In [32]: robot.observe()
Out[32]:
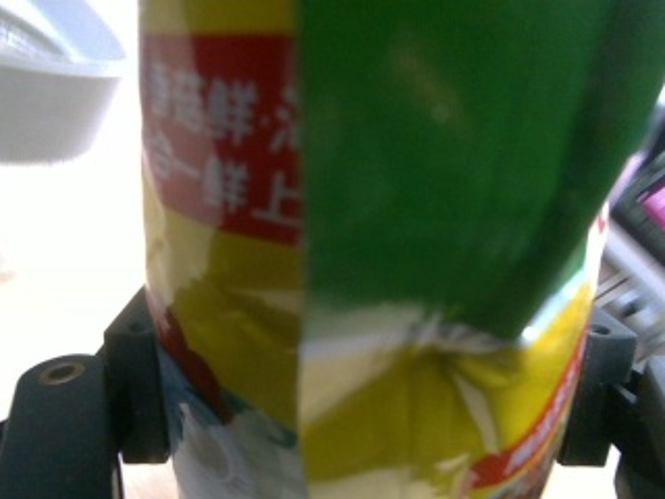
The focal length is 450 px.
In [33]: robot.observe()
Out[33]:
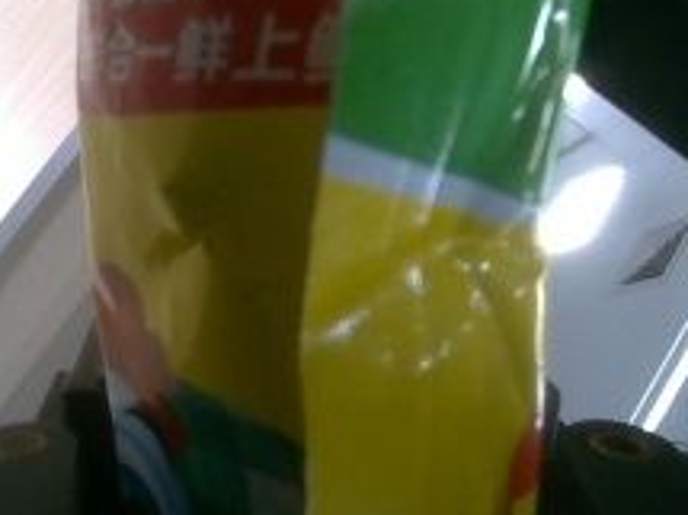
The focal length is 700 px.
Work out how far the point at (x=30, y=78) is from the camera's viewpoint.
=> Roughly 17 inches.
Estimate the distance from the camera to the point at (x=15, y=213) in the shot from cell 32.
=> Roughly 8 inches.
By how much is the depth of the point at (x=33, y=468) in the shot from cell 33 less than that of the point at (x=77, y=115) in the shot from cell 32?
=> 3 inches.
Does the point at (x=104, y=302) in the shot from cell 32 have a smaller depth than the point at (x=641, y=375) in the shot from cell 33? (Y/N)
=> Y.
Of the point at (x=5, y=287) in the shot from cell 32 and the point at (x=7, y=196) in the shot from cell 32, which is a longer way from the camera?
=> The point at (x=7, y=196) in the shot from cell 32.
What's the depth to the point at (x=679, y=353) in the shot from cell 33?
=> Roughly 109 inches.
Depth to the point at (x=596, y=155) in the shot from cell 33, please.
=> Roughly 128 inches.
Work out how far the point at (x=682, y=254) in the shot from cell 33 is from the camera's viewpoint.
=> Roughly 119 inches.
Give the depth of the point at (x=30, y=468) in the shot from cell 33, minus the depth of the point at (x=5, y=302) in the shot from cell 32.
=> -4 inches.
